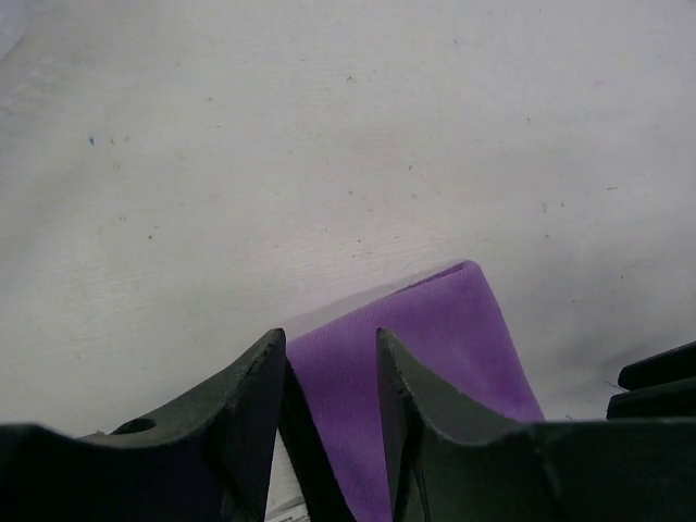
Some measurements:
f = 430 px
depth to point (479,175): 28.7 centimetres
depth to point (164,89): 24.7 centimetres
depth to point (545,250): 29.1 centimetres
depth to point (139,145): 23.9 centimetres
